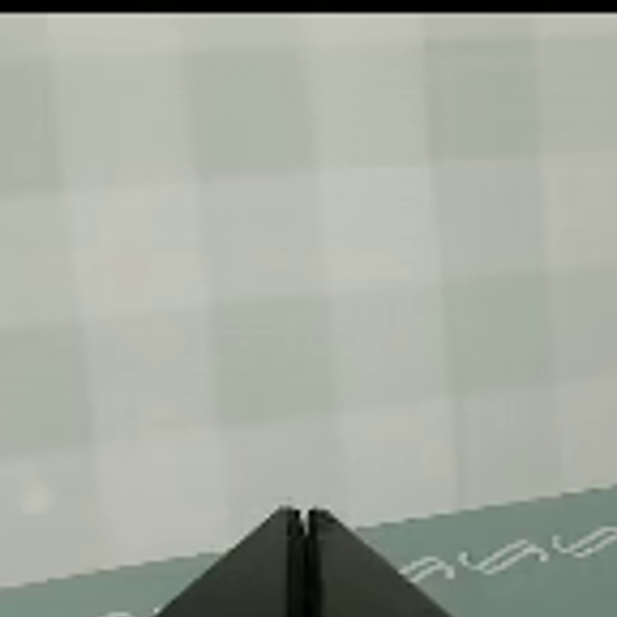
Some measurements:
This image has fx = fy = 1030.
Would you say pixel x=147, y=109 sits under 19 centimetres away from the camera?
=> no
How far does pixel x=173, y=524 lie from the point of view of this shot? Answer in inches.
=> Roughly 12.8 inches.
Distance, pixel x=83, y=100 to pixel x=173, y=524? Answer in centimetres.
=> Around 13.5 centimetres.
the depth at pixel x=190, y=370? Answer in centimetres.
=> Its depth is about 32.7 centimetres.
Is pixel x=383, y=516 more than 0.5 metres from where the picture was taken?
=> no
